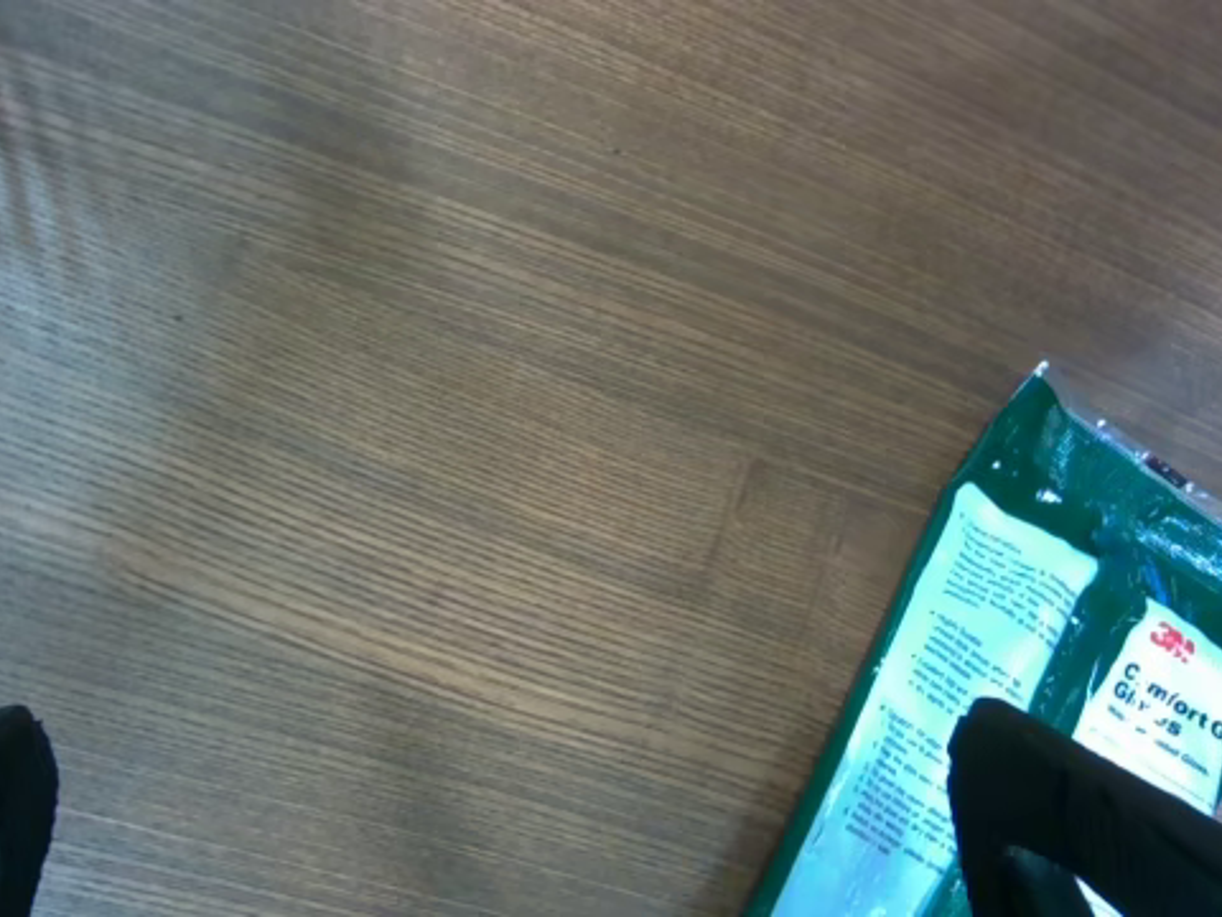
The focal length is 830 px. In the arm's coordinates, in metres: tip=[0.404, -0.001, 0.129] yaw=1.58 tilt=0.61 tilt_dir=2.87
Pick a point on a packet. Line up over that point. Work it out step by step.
Packet: pixel (1098, 602)
Going straight down, the gripper lands at: (421, 640)
Error right in the picture ≈ 0.218 m
Error up in the picture ≈ 0.012 m
Picture right, in the arm's axes = (cos(yaw), sin(yaw)) = (cos(1.58), sin(1.58)) = (-0.009, 1.000)
Picture up, in the arm's axes = (-sin(yaw), cos(yaw)) = (-1.000, -0.009)
Move = error right × picture right + error up × picture up = 0.218 × (-0.009, 1.000) + 0.012 × (-1.000, -0.009) = (-0.014, 0.218) m
Target = tip + move = (0.404, -0.001) + (-0.014, 0.218) = (0.390, 0.217) m
Length of the move = √((-0.014)² + 0.218²) = 0.218 m
Lined up already (within 0.02 m)? 0.218 ≥ 0.02, so no
